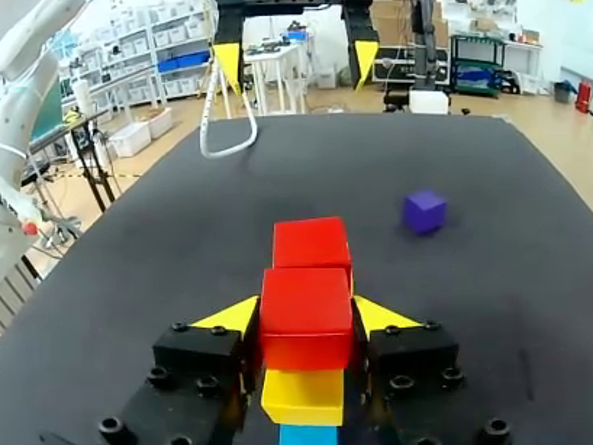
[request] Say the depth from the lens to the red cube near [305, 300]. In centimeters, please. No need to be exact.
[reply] I'd say 10 centimeters.
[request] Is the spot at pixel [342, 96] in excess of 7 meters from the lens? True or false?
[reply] false
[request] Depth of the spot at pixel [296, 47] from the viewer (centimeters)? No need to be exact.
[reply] About 227 centimeters.
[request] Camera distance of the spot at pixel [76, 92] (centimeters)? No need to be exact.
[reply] It's 106 centimeters away.
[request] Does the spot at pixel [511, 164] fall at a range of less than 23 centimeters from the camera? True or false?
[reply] false
